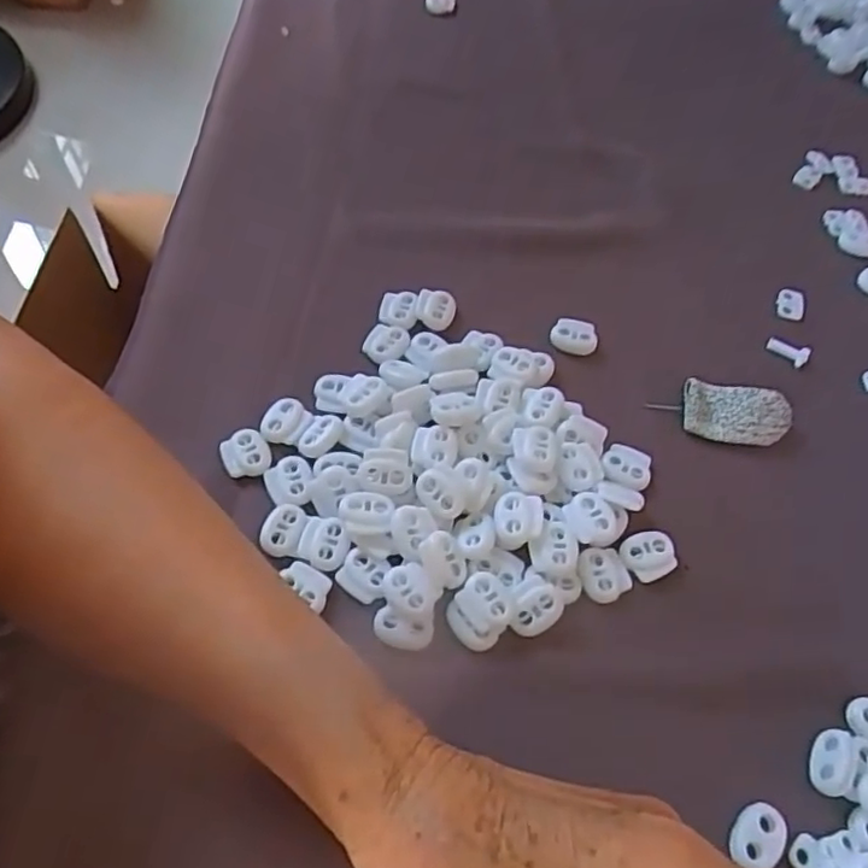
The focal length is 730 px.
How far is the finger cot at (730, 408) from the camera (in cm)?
33.2
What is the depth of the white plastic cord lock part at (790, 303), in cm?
37.7
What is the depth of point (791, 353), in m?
0.353
